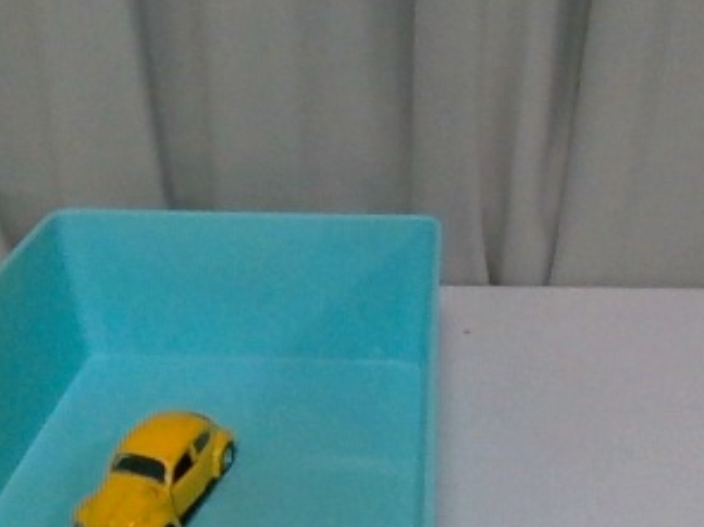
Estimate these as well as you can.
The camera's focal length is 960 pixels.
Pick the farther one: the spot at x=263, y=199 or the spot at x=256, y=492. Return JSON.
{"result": "spot at x=263, y=199"}
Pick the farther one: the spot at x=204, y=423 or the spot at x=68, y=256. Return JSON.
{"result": "spot at x=68, y=256"}
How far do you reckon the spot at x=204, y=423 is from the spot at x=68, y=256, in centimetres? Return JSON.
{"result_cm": 16.4}
